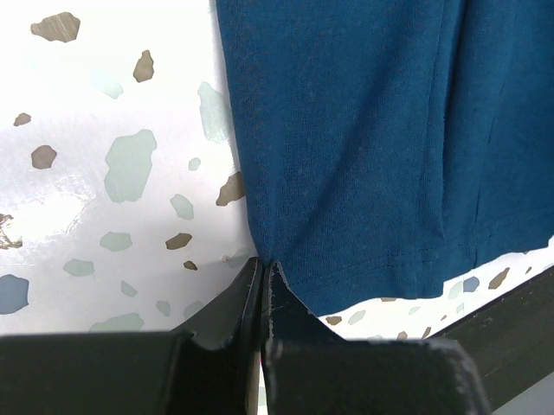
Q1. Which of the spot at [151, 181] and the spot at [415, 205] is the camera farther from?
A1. the spot at [415, 205]

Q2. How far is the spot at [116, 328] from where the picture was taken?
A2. 13.7 cm

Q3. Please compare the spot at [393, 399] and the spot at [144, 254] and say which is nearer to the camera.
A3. the spot at [393, 399]

